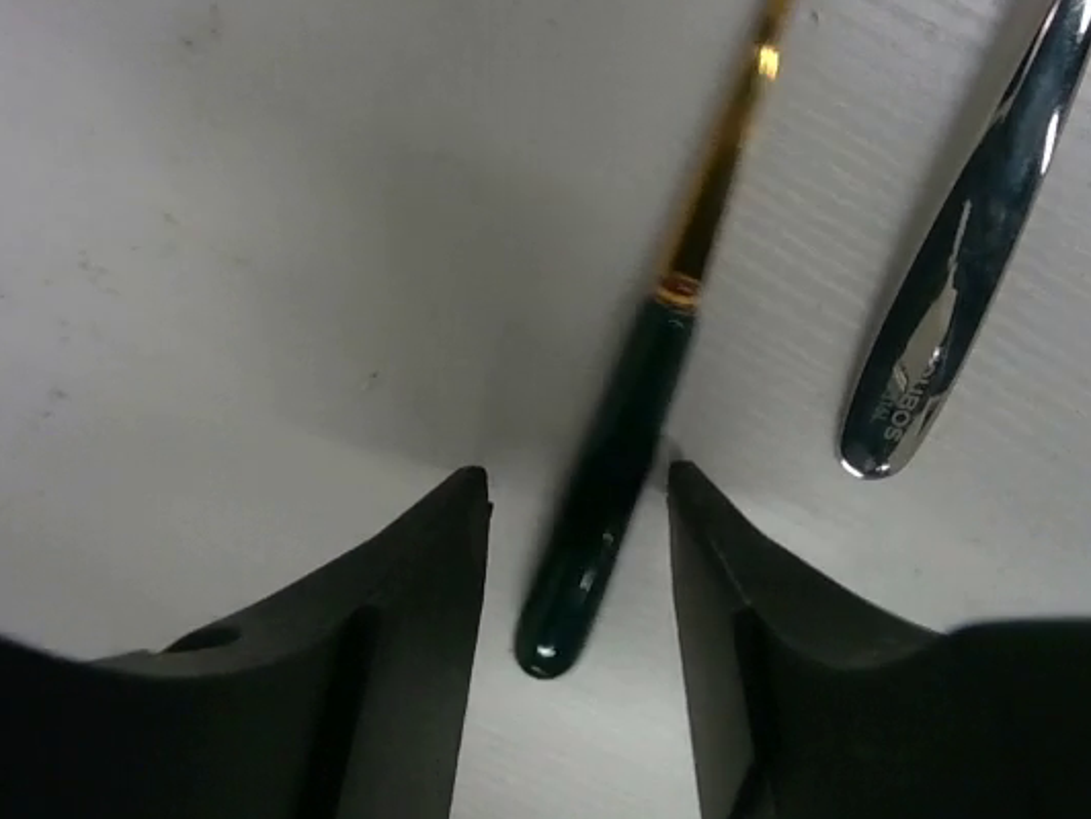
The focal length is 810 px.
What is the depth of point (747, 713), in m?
0.06
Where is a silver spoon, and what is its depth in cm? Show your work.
Pixel: (938, 313)
Endpoints: (968, 160), (1037, 191)
Span in pixels = sqrt((1037 - 968)^2 + (191 - 160)^2) = 76 px
Physical span ≈ 1.1 cm
Depth = focal length * physical span / span in pixels = 810 * 1.1 / 76 = 11.7 cm
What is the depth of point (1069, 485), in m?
0.14
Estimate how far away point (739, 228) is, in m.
0.13
